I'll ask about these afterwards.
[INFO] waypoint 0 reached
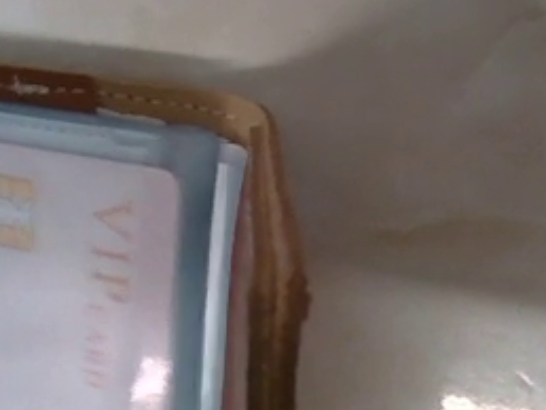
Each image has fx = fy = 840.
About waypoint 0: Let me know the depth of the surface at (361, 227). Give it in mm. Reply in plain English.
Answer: About 127 mm.
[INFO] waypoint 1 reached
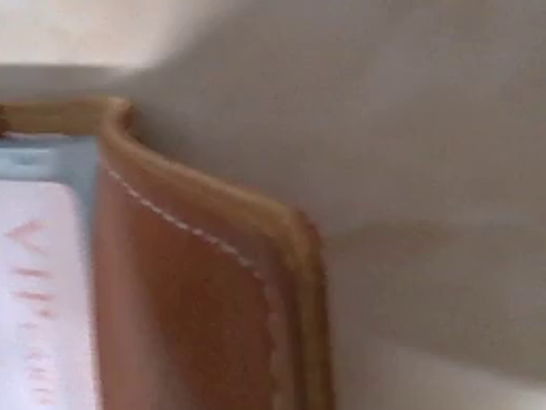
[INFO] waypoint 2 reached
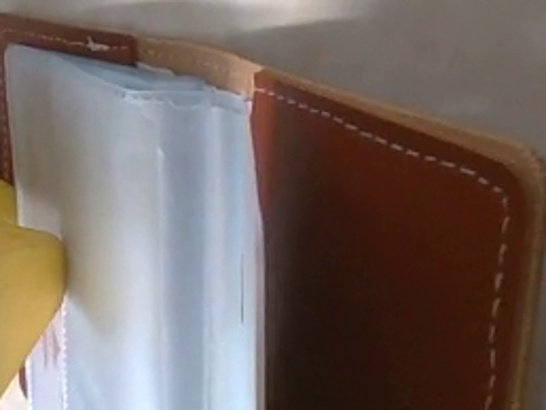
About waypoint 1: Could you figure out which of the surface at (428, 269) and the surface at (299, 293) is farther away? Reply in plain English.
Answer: Looks like the surface at (428, 269).
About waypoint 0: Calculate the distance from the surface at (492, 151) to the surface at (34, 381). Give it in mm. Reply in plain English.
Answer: I get 83 mm.
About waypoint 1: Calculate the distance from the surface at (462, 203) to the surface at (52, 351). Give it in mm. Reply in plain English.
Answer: 67 mm or so.
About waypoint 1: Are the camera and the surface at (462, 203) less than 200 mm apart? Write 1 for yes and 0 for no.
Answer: 1
